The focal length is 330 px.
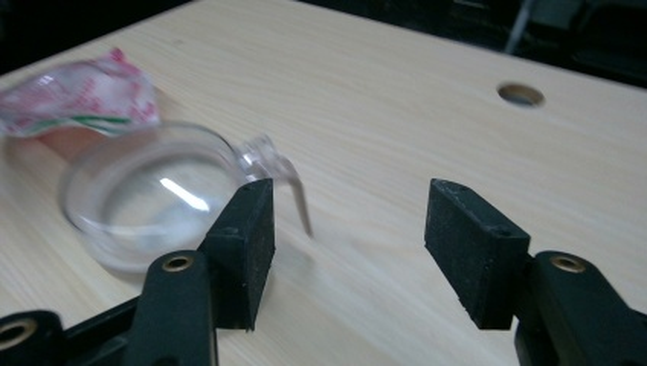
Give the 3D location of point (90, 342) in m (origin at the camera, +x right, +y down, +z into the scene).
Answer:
(-0.042, 0.029, 0.060)

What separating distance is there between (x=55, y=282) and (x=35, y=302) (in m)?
0.015

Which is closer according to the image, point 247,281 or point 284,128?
point 247,281

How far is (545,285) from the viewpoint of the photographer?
61mm

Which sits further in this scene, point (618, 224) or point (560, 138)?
point (560, 138)

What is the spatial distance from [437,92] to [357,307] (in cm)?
27.0

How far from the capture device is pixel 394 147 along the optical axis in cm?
31.7

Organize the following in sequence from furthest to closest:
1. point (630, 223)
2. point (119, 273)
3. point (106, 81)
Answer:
point (106, 81) > point (630, 223) > point (119, 273)

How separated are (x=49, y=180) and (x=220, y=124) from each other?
0.160m

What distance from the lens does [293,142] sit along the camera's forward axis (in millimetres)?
324

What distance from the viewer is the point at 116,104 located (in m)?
0.303

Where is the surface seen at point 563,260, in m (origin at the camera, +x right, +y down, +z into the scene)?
(0.048, 0.016, 0.066)

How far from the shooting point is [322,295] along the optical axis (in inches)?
8.66

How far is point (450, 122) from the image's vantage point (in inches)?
13.39

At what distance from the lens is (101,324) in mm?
61

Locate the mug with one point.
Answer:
(153, 202)

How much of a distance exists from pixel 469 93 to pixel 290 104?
202 millimetres

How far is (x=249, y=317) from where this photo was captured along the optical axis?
0.073m
